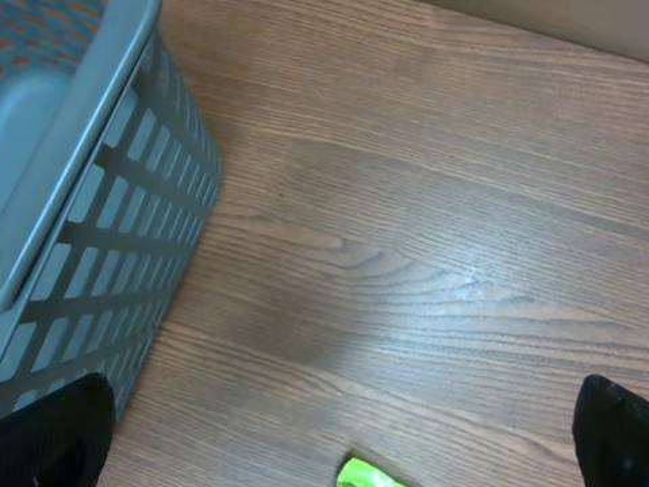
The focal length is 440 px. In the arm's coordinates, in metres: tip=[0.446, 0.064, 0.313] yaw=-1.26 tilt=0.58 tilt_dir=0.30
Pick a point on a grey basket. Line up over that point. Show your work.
Grey basket: pixel (62, 168)
Where the gripper would land: (334, 321)
Error right in the image ≈ -0.094 m
Error up in the image ≈ 0.066 m
Image right, in the arm's axes = (cos(yaw), sin(yaw)) = (cos(-1.26), sin(-1.26)) = (0.306, -0.952)
Image up, in the arm's axes = (-sin(yaw), cos(yaw)) = (0.952, 0.306)
Move = error right * image right + error up * image up = -0.094 * (0.306, -0.952) + 0.066 * (0.952, 0.306) = (0.034, 0.110) m
Target = tip + move = (0.446, 0.064) + (0.034, 0.110) = (0.480, 0.174) m
Distance to move = sqrt(0.034^2 + 0.110^2) = 0.115 m
Lined up before moving (within 0.02 m)? 0.115 >= 0.02, so no
